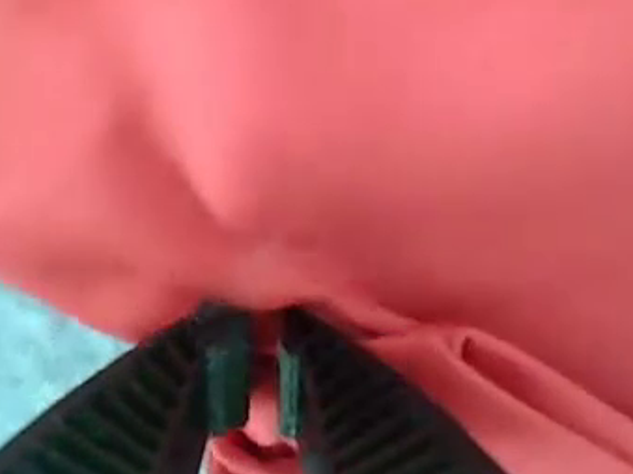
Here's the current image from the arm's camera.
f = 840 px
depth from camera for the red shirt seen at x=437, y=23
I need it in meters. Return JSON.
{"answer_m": 0.093}
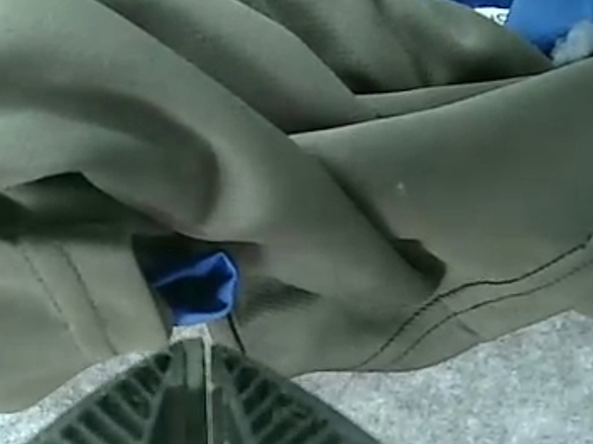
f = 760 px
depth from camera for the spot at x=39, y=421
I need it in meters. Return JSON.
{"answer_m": 0.257}
